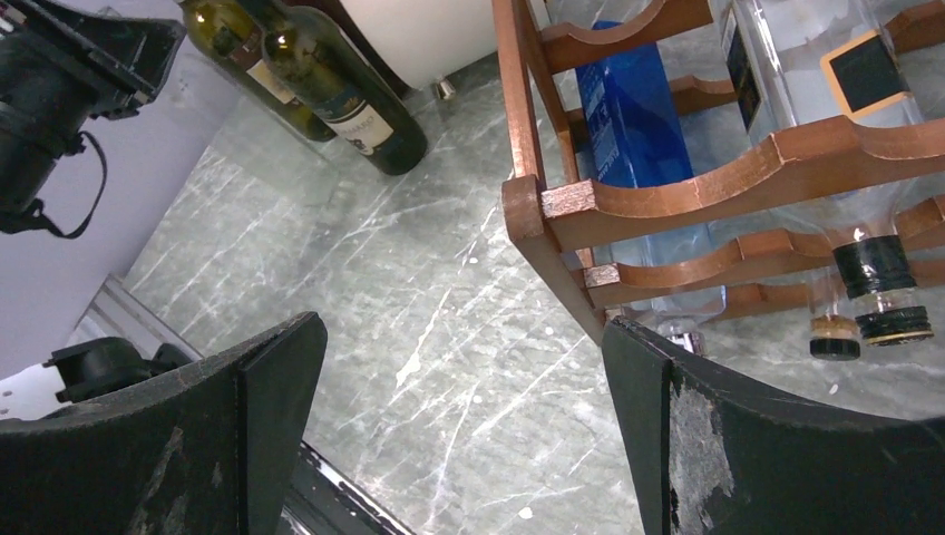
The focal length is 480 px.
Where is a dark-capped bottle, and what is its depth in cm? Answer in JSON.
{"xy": [317, 64], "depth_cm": 42.8}
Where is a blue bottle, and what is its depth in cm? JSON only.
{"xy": [637, 145], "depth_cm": 39.2}
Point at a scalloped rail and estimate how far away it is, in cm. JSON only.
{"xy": [598, 214], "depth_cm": 20.3}
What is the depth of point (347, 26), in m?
0.467
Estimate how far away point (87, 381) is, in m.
0.448
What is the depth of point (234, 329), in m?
0.604
